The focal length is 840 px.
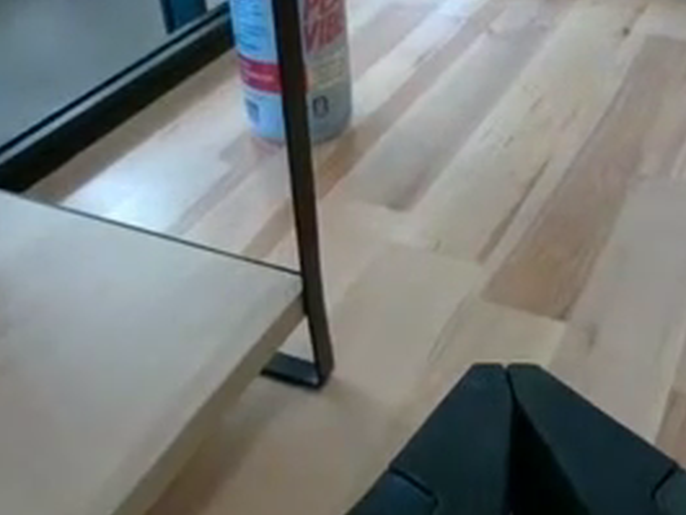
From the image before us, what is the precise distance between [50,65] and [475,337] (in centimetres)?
265.2

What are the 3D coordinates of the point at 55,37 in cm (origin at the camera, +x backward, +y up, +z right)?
(-288.8, 72.9, -94.3)

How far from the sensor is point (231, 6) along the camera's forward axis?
1.368 feet

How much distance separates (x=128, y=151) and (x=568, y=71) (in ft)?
0.844

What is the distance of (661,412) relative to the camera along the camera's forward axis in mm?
282

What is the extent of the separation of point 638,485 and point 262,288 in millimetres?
222

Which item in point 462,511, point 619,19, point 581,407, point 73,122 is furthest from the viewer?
point 619,19

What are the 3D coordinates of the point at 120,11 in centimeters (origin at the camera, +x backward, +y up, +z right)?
(-305.1, 86.7, -77.6)

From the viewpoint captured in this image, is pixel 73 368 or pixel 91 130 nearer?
pixel 73 368

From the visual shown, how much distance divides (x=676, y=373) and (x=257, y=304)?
0.153 m

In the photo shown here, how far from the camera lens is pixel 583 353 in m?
0.309

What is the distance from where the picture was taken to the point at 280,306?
0.277 metres

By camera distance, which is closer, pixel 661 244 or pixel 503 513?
pixel 503 513

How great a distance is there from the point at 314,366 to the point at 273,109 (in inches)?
6.70

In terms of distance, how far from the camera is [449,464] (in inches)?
2.94

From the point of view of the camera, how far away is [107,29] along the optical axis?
2925mm

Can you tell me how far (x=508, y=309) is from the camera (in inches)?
13.10

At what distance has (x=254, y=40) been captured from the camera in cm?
41.5

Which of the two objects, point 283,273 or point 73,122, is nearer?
point 283,273

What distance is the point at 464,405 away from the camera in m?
0.090

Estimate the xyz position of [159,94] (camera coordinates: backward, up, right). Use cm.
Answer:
(-50.3, 9.5, -10.6)

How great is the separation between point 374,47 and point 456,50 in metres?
0.054

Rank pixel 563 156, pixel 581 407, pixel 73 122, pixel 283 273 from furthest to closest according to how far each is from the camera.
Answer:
pixel 73 122 → pixel 563 156 → pixel 283 273 → pixel 581 407
